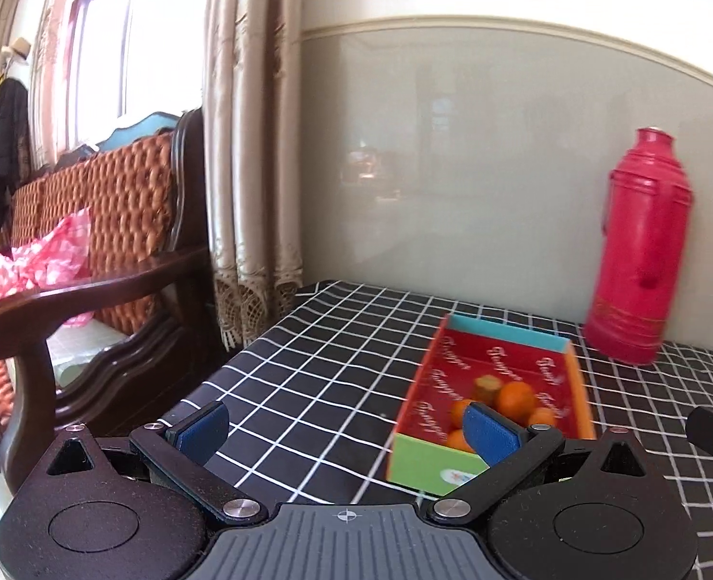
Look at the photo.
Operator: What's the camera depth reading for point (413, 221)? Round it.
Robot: ~64 cm
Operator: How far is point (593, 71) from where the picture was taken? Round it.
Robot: ~43 cm
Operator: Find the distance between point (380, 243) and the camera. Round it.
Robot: ~68 cm
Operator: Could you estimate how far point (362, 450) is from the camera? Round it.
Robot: ~29 cm
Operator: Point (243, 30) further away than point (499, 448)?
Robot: yes
